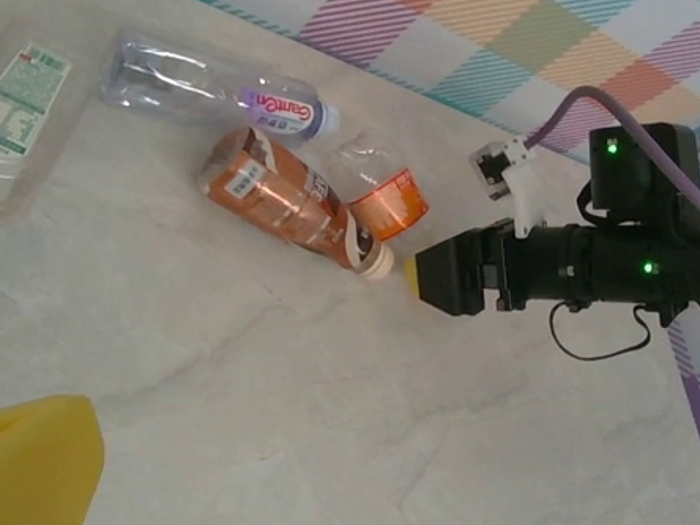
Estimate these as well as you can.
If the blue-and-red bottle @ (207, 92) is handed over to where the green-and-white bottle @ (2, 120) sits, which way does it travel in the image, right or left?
left
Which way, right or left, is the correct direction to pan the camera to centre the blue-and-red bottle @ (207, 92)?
left
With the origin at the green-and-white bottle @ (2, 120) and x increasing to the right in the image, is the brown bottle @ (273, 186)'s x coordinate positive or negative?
positive
